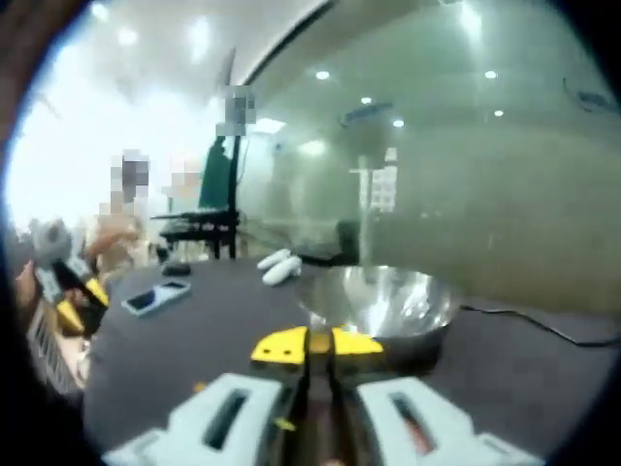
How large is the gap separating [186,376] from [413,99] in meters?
0.767

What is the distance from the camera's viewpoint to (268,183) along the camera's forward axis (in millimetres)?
1218

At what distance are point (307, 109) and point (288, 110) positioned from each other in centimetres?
19.7

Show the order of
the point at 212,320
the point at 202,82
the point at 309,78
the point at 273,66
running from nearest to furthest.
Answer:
the point at 212,320 → the point at 309,78 → the point at 273,66 → the point at 202,82

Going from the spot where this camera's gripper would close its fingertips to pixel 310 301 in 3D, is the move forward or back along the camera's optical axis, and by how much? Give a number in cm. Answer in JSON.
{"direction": "forward", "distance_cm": 12.2}

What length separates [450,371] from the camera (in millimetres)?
171

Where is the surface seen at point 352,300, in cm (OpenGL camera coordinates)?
(4.9, -9.8, -29.2)

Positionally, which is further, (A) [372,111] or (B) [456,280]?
(A) [372,111]

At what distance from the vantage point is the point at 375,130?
0.588 m

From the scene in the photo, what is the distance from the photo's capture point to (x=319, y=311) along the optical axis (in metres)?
0.257

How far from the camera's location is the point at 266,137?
121.4 centimetres

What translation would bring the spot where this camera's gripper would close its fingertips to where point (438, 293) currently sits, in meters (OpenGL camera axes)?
(0.149, -0.025, -0.109)

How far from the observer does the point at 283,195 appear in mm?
1076

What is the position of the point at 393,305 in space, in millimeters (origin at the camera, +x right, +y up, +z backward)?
(109, -104, -275)

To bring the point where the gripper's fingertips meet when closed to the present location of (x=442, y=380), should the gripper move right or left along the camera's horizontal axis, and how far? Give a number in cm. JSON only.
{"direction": "right", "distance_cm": 13.3}

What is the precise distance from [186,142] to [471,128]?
2.944 metres

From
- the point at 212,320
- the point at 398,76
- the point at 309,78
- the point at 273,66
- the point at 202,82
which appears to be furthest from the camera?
the point at 202,82

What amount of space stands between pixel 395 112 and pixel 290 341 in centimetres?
65.4

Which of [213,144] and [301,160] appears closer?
[213,144]

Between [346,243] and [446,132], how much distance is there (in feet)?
1.659

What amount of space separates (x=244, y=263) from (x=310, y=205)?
397 mm

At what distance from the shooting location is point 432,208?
47.7 centimetres

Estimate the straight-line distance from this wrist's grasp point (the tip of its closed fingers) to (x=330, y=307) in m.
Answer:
0.154

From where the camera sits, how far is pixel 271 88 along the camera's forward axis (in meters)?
1.182

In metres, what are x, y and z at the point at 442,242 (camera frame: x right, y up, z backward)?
(0.318, -0.019, -0.460)

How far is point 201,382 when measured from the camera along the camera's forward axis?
0.155 m

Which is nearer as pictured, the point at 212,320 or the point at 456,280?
the point at 212,320
